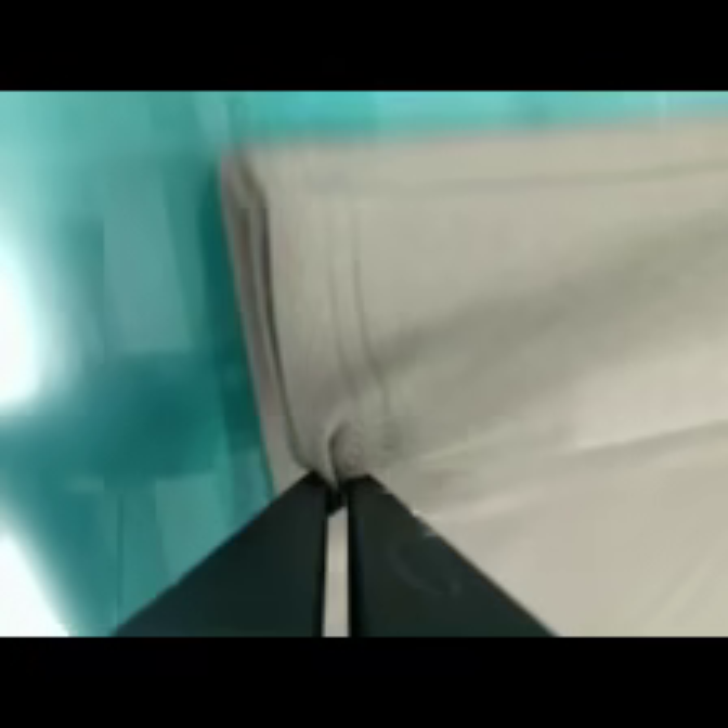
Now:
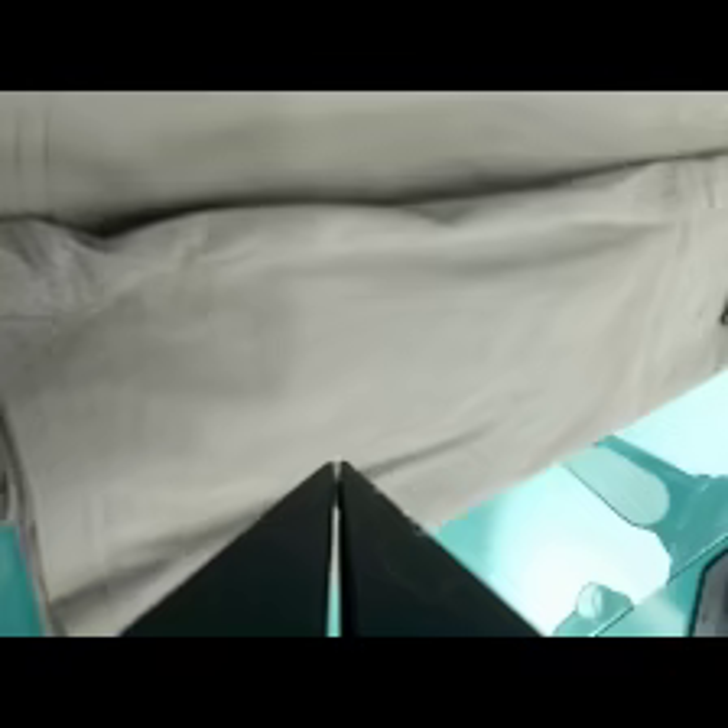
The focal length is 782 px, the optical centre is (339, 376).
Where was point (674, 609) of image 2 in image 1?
out of view
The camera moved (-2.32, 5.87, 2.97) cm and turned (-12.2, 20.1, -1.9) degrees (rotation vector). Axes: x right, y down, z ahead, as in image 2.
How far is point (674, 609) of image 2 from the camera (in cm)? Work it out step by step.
In image 1: out of view, so can't triangulate
Depth by eye ~ 57.8 cm
